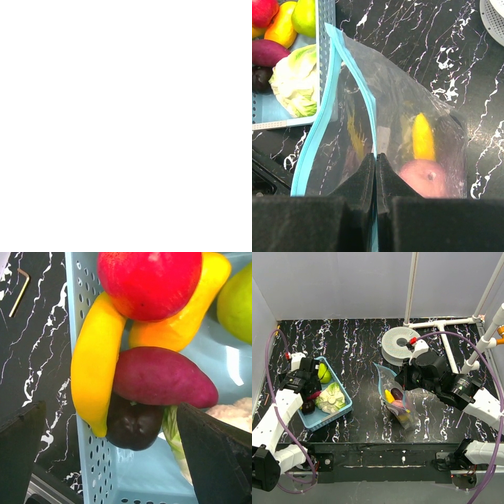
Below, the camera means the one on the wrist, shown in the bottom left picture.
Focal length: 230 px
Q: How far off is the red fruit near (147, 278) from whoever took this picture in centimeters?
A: 14.7 cm
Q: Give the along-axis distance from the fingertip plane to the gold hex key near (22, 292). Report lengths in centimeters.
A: 20.0 cm
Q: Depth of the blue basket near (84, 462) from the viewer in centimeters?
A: 20.6 cm
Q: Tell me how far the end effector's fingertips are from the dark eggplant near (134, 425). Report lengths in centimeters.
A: 7.5 cm
